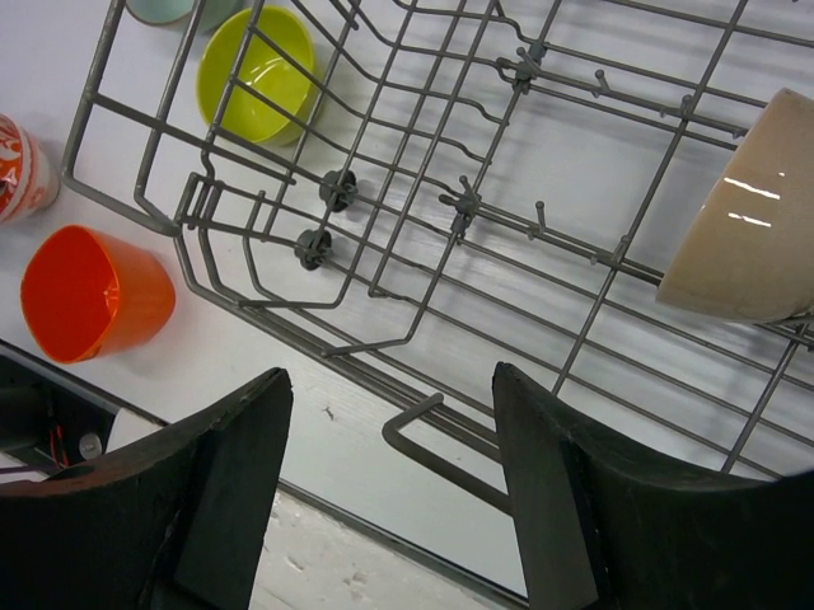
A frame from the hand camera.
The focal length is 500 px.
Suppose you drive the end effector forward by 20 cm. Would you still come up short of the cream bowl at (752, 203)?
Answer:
No
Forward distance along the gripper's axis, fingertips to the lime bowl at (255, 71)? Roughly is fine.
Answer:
The lime bowl at (255, 71): 37 cm.
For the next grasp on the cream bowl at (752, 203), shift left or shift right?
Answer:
I'd say right.
